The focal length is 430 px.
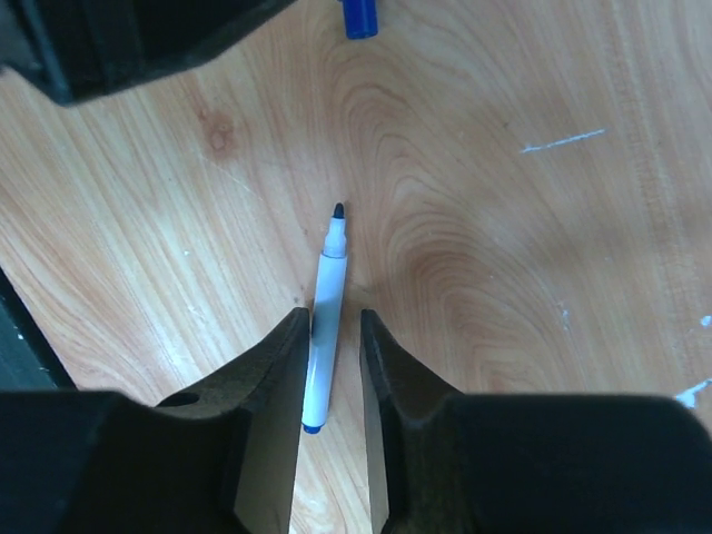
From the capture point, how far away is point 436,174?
132 mm

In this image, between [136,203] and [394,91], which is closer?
[394,91]

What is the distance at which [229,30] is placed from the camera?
2.52 inches

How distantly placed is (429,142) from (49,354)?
0.601ft

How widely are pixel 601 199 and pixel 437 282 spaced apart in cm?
5.4

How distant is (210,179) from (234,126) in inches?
0.79

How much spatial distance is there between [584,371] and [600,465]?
12.8cm

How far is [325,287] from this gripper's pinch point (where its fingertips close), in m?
0.01

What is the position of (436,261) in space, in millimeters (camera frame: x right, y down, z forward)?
(27, -1, 141)

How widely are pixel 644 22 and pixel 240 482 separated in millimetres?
140

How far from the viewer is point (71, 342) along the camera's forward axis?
182 mm

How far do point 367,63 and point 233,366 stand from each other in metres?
0.09

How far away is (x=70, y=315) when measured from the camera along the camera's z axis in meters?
0.18

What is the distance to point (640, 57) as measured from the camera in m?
0.11

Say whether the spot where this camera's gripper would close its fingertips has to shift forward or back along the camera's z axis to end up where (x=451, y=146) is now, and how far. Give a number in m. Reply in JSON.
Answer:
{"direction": "back", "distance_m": 0.021}

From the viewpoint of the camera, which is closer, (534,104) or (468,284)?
(534,104)

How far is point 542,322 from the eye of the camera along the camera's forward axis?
140 mm

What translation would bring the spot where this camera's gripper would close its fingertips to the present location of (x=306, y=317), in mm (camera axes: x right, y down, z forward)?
(-9, -2, -3)

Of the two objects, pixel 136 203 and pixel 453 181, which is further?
pixel 136 203

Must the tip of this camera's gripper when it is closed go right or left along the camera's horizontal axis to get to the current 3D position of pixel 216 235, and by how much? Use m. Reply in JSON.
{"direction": "left", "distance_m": 0.042}

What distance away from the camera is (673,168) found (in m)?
0.12

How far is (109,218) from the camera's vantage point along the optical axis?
159mm

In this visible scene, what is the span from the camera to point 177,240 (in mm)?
156

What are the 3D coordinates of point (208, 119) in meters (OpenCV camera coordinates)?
(-0.047, -0.047, 0.140)

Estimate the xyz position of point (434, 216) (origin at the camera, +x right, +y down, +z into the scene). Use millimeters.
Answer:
(26, -15, 136)
